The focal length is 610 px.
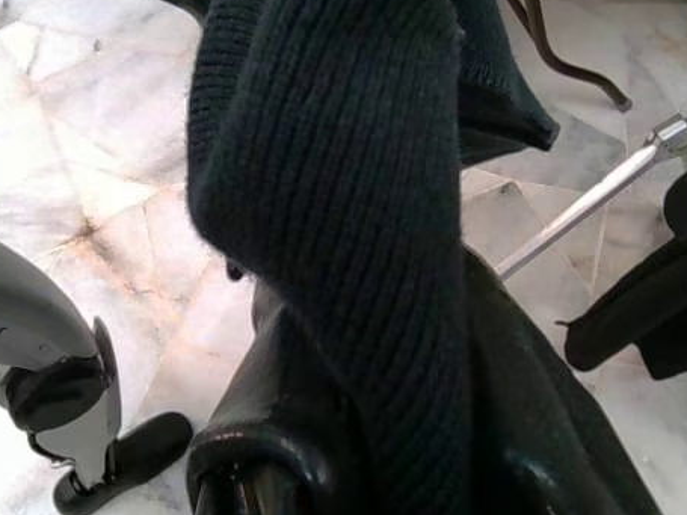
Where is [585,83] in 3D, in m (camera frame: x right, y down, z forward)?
(0.490, -0.353, 1.238)

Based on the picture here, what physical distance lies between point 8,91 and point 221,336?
674 mm

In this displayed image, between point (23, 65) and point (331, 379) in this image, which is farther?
point (23, 65)

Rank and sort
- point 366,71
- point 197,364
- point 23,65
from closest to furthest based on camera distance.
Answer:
point 366,71 → point 197,364 → point 23,65

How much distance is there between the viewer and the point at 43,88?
1142mm

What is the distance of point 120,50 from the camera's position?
3.945 feet

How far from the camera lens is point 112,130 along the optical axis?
109.9 cm

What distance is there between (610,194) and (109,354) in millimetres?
621

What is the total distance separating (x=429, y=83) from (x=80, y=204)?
3.489 feet

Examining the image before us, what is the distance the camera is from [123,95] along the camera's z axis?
1141 mm

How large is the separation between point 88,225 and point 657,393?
0.939 meters

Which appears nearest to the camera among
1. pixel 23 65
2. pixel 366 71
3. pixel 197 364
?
pixel 366 71

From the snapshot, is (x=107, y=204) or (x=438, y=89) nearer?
(x=438, y=89)

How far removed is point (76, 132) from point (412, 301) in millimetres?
1173

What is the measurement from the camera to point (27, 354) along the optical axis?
0.436 m

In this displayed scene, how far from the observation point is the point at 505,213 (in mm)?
1063

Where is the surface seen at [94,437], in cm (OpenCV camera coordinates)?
(-25.5, 18.4, 61.2)

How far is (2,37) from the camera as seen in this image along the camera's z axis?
47.48 inches

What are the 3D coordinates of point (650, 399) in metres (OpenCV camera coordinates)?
(0.459, 0.212, 0.927)

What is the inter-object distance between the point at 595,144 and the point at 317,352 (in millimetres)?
1218

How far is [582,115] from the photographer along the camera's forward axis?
3.922ft

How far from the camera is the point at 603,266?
3.365ft

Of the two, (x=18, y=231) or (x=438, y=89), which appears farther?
(x=18, y=231)
